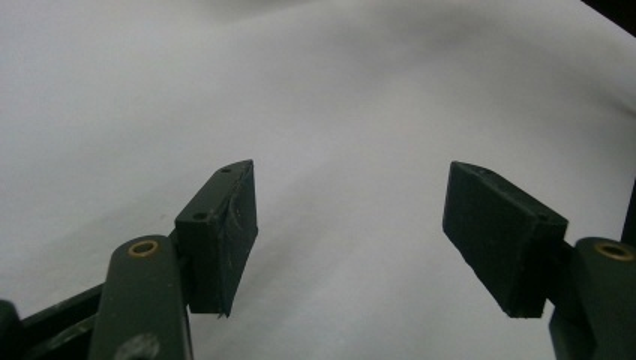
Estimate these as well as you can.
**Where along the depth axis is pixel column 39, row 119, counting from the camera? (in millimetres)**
142

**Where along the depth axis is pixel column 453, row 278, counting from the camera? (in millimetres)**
165

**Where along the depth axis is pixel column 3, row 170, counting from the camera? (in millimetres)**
127

